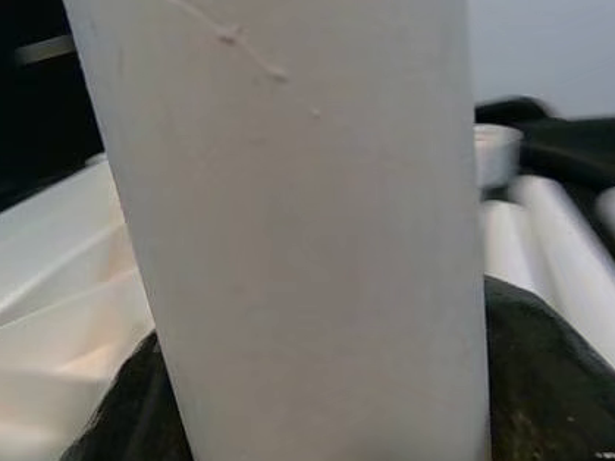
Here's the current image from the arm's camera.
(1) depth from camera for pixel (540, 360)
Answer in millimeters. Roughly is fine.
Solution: 65 mm.
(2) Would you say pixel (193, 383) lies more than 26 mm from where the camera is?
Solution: Yes.
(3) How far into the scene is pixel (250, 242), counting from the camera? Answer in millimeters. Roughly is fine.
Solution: 57 mm.
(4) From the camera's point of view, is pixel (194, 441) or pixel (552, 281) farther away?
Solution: Pixel (552, 281).
